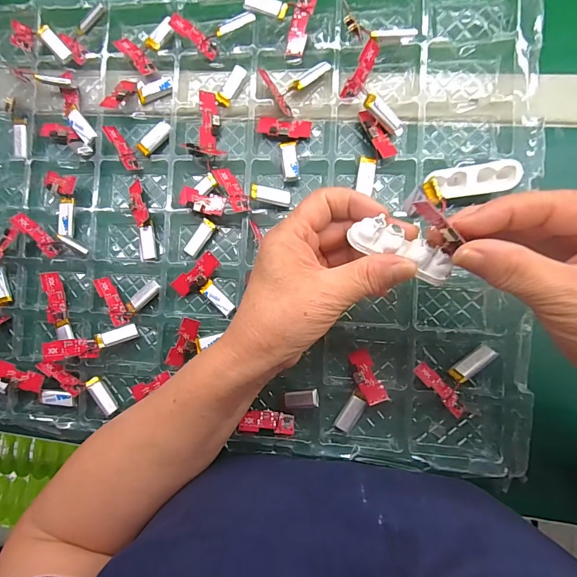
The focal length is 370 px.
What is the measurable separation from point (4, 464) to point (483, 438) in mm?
456

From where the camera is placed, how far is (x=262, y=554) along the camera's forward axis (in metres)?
0.192

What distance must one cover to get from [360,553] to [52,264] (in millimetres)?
316

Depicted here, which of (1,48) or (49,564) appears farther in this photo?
(1,48)

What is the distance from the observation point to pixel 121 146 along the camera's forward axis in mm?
315

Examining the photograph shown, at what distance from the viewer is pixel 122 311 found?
30.4cm

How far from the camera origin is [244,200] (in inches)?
11.79

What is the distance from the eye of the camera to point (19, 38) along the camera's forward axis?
31.3 cm

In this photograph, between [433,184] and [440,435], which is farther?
[440,435]

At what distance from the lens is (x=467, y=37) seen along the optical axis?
0.327 m

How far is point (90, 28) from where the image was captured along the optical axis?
1.056 feet

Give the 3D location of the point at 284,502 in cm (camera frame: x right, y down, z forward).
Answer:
(-0.4, 13.3, 22.3)

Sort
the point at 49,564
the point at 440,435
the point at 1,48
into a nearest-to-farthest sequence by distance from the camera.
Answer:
the point at 49,564
the point at 440,435
the point at 1,48

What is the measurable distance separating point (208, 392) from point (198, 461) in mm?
66

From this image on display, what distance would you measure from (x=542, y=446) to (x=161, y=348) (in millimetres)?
330

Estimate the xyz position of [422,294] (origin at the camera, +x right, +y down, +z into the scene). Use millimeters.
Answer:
(103, 7, 313)

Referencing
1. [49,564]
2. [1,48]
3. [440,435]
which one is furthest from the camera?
[1,48]

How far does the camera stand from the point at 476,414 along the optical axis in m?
0.297

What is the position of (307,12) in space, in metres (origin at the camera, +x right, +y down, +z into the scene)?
(0.012, -0.218, 0.319)

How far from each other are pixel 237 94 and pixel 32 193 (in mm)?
200

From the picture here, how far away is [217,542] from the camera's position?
0.198 metres

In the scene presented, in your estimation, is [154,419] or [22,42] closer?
[154,419]

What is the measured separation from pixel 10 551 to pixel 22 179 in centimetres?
29.8
